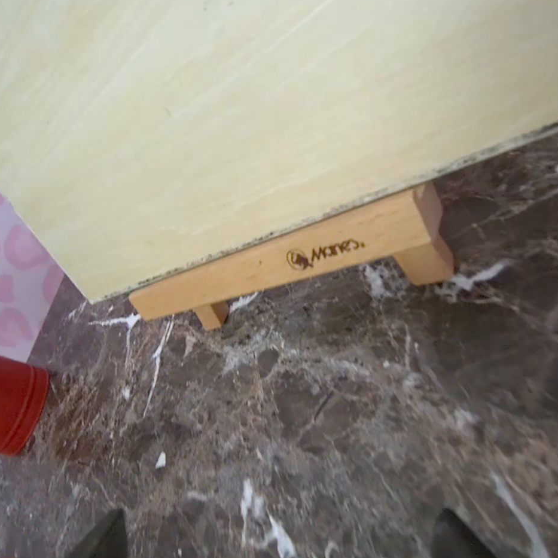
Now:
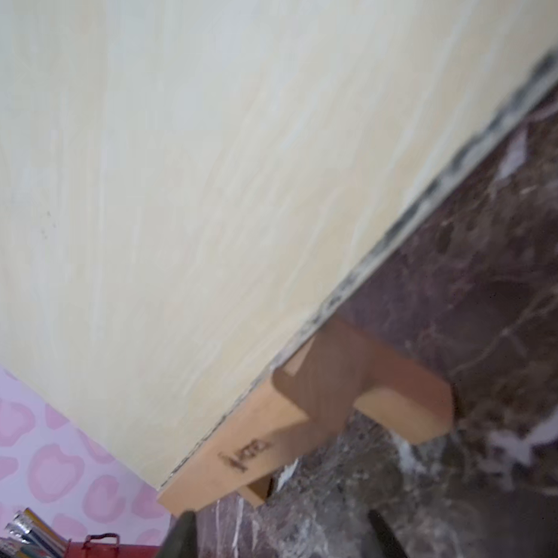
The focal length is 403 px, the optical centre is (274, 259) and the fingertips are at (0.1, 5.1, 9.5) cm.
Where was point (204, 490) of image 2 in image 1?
[227, 286]
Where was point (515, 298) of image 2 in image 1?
[486, 208]
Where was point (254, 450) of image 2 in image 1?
[339, 249]
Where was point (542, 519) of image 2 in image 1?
[469, 313]
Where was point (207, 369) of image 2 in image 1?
[293, 186]
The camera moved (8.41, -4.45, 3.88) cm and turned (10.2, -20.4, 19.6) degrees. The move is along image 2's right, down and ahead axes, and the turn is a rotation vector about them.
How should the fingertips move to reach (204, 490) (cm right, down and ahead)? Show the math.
Same point in image 1: (227, 286)
Lens distortion: small
Without the rotation = (227, 286) rotated by (-10.2, 20.4, -19.6) degrees = (396, 351)
Shift in x = 396 − 204 = 192 px
Pixels from centre = 396 − 274 = 122 px
Depth = (focal length × move right − pixels from centre × move ahead) ÷ shift = (403 × 8.41 − 122 × 3.88) ÷ 192 = (3389.23 − 473.36) ÷ 192 = 2915.87 ÷ 192 = 15.2 cm
Right of the camera ≈ -2.6 cm
Down from the camera ≈ 8.1 cm
From the fingertips = (right, down, depth) − fingertips = (-2.6, 8.1, 15.2) − (0.1, 5.1, 9.5) = (-2.7, 3.0, 5.7) cm
If I closed now, would that point be between the fingertips? no
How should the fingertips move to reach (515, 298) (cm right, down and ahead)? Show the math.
Same point in image 1: (486, 208)
Lens distortion: small
Without the rotation = (486, 208) rotated by (-10.2, 20.4, -19.6) degrees = (681, 159)
Shift in x = 681 − 515 = 166 px
Pixels from centre = 681 − 274 = 407 px
Depth = (focal length × move right − pixels from centre × move ahead) ÷ shift = (403 × 8.41 − 407 × 3.88) ÷ 166 = (3389.23 − 1579.16) ÷ 166 = 1810.07 ÷ 166 = 10.9 cm
Right of the camera = (x − centre x) × depth ÷ focal length = (515 − 274) × 10.9 ÷ 403 = 6.5 cm
Down from the camera = (y − centre y) × depth ÷ focal length = (298 − 259) × 10.9 ÷ 403 = 1.1 cm
From the fingertips = (right, down, depth) − fingertips = (6.5, 1.1, 10.9) − (0.1, 5.1, 9.5) = (6.4, -4.0, 1.4) cm
If I closed now, would that point be between the fingertips? no
